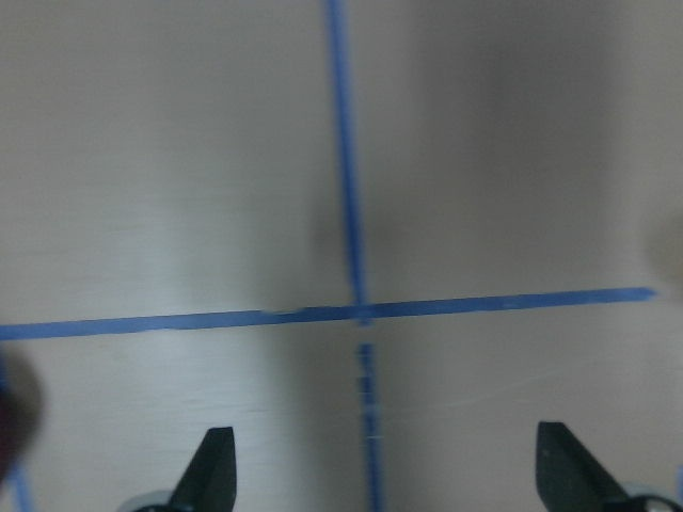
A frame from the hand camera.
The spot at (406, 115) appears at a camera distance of 12.3in.
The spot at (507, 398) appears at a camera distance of 13.8in.
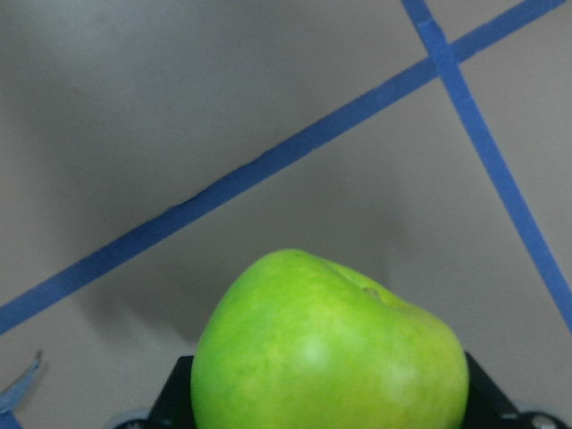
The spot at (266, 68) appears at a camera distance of 6.9in.
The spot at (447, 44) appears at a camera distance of 7.2in.
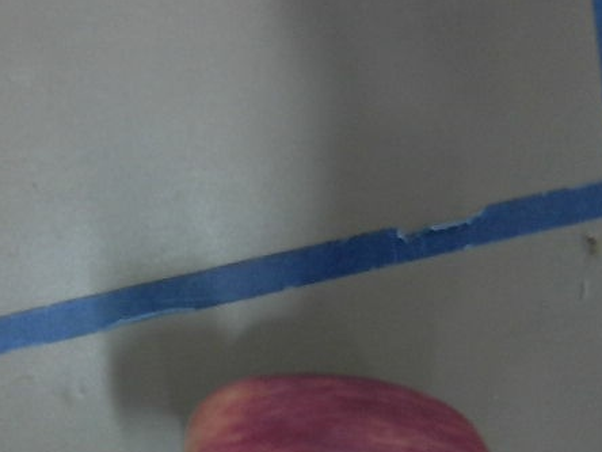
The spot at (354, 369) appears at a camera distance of 6.6in.
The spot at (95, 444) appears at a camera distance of 6.5in.
